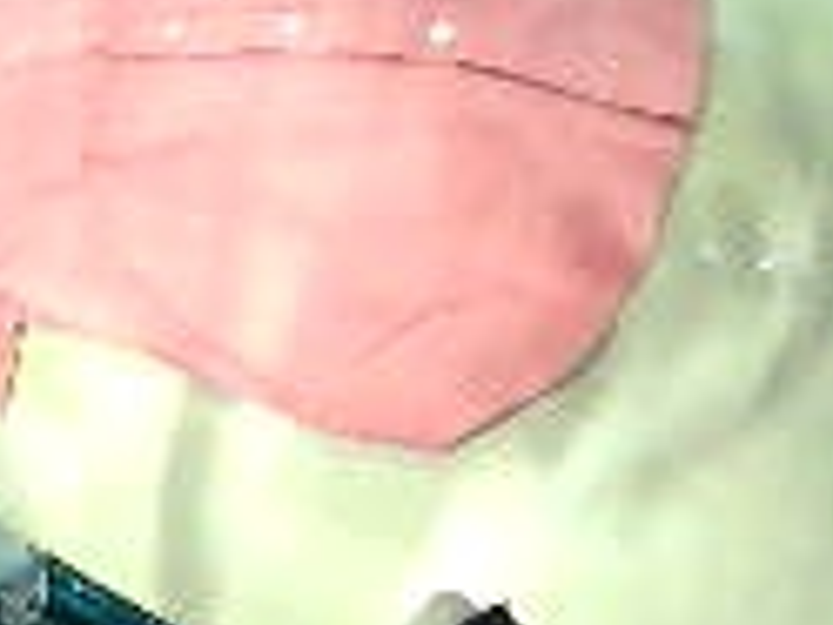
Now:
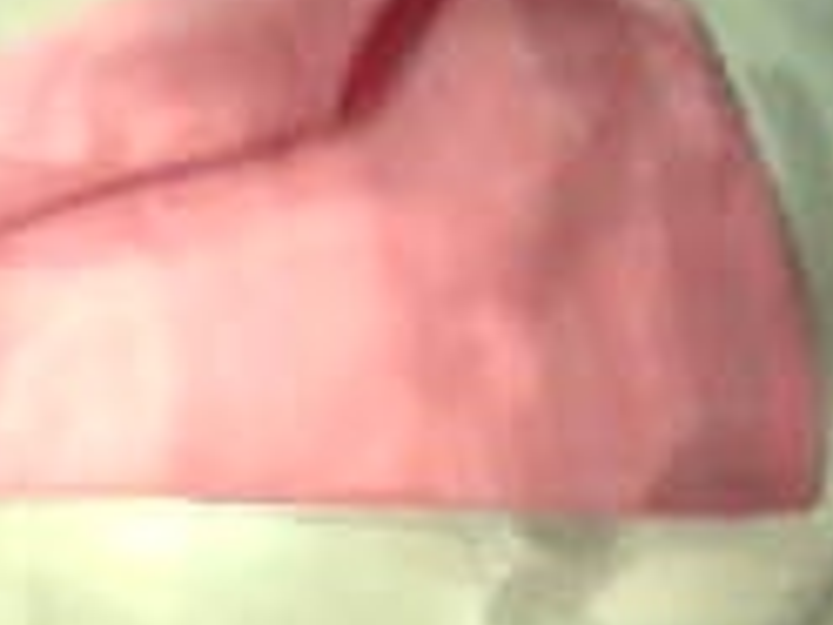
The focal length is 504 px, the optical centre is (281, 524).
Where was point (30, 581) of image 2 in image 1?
[270, 165]
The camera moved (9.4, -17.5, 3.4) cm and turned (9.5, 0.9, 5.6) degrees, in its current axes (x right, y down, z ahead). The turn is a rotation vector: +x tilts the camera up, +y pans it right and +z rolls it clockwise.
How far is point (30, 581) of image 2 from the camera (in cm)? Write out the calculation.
Same point in image 1: (270, 165)
Lens distortion: too large to triangulate
Depth by eye ≈ 22.7 cm
